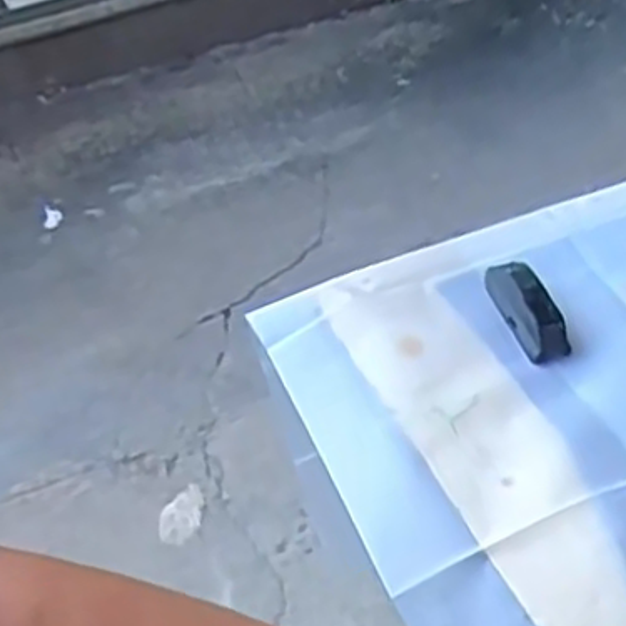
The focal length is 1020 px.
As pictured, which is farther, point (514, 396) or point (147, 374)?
point (147, 374)

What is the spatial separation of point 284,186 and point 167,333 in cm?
31.1

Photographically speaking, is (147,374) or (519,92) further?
(519,92)

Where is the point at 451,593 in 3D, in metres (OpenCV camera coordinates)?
(0.057, 0.115, 0.406)

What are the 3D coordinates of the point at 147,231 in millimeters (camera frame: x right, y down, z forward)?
(-224, -109, 1445)

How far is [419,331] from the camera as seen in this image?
1.724ft

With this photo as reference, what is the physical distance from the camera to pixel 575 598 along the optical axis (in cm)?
38.6

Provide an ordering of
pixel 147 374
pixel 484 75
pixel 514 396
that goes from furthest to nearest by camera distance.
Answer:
pixel 484 75
pixel 147 374
pixel 514 396

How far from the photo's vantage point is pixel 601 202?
0.59m

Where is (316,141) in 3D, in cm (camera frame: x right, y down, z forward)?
(0.8, -24.9, 153.5)

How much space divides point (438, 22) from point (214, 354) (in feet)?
2.61

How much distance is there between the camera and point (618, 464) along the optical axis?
43.3cm

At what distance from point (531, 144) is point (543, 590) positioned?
121.5cm

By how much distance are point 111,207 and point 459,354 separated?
1031 millimetres

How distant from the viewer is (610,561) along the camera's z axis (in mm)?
394

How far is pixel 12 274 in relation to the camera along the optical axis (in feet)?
4.54

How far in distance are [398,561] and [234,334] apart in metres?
0.85

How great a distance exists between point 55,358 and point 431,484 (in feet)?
2.99

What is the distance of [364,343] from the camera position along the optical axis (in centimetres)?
52.5

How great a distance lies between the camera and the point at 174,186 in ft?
4.96

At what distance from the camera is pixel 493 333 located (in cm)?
51.5

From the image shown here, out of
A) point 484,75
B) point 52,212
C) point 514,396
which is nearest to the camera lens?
point 514,396

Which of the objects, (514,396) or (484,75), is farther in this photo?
(484,75)
